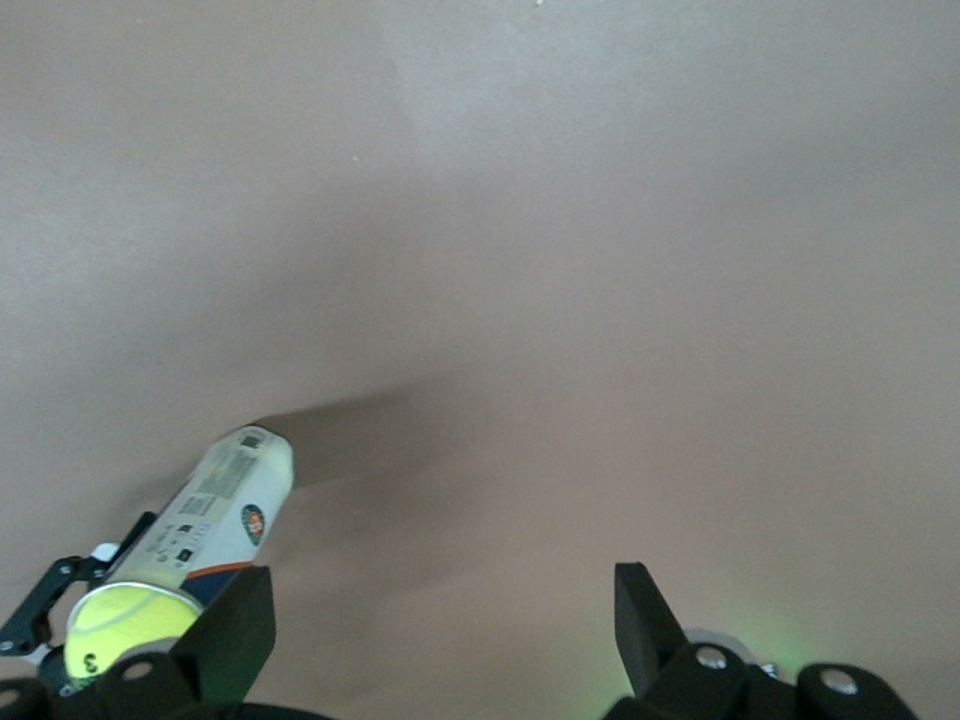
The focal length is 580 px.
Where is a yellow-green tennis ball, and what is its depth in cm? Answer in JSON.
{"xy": [117, 618], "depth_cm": 30.9}
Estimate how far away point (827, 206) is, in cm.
46.6
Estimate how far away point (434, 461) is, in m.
0.525
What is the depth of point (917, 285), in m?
0.496
